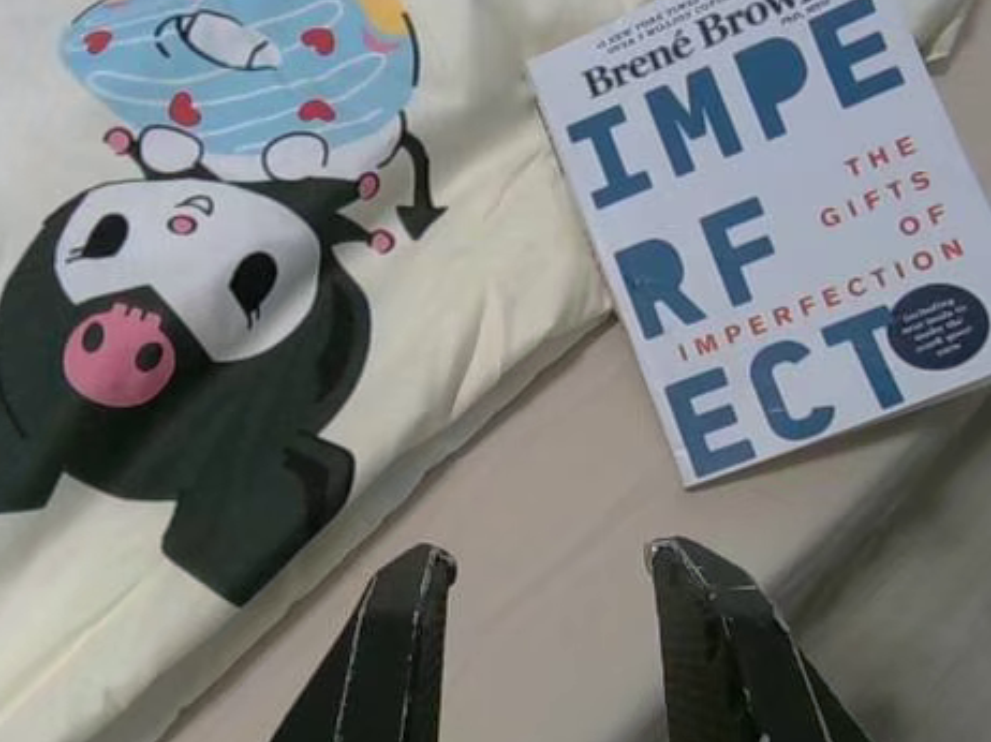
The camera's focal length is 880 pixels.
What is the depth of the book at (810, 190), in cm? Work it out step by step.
Real span ≈ 14.0 cm
Endpoints: (606, 269), (954, 135)
Span in pixels = √((954 - 606)² + (269 - 135)²) = 373 px
Depth = focal length × real span / span in pixels = 880 × 14.0 / 373 = 33.0 cm
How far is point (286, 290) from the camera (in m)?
0.328
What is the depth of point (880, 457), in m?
0.351
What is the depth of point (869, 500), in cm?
35.2
